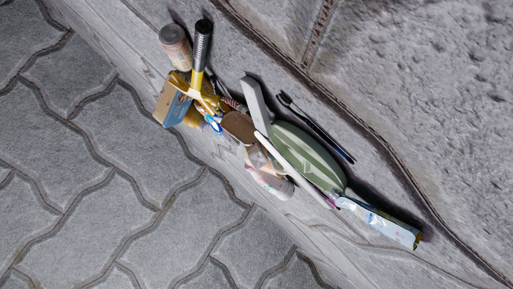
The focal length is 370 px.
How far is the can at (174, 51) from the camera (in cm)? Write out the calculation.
Edge pixels: (166, 24), (189, 71)
Actual size ≈ 12.1 cm
Apparent size = √((189 − 166)² + (71 − 24)²) = 52 px
Depth = focal length × actual size / apparent size = 370 × 12.1 / 52 = 86.1 cm
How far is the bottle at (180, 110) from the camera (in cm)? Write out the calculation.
Edge pixels: (158, 95), (208, 127)
Actual size ≈ 18.8 cm
Apparent size = √((208 − 158)² + (127 − 95)²) = 59 px
Depth = focal length × actual size / apparent size = 370 × 18.8 / 59 = 117.9 cm
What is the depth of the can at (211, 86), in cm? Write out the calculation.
Edge pixels: (203, 74), (228, 112)
Actual size ≈ 12.4 cm
Apparent size = √((228 − 203)² + (112 − 74)²) = 45 px
Depth = focal length × actual size / apparent size = 370 × 12.4 / 45 = 102.0 cm
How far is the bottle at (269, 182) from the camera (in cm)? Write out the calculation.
Edge pixels: (245, 163), (292, 195)
Actual size ≈ 18.2 cm
Apparent size = √((292 − 245)² + (195 − 163)²) = 57 px
Depth = focal length × actual size / apparent size = 370 × 18.2 / 57 = 118.1 cm
